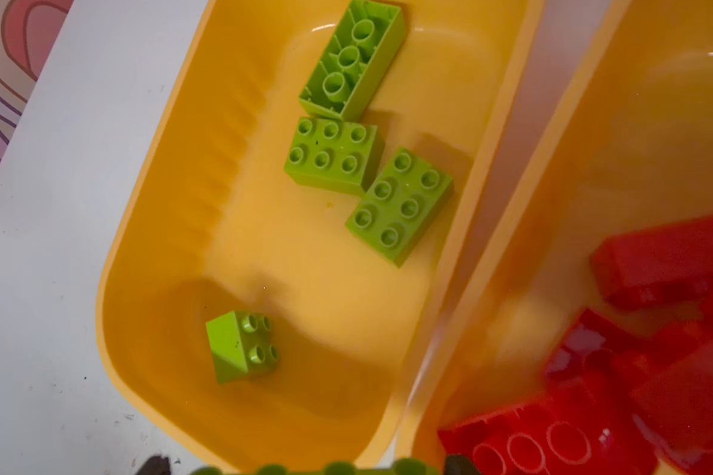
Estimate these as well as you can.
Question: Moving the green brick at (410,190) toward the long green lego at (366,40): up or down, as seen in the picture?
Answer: up

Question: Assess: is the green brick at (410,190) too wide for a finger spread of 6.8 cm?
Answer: no

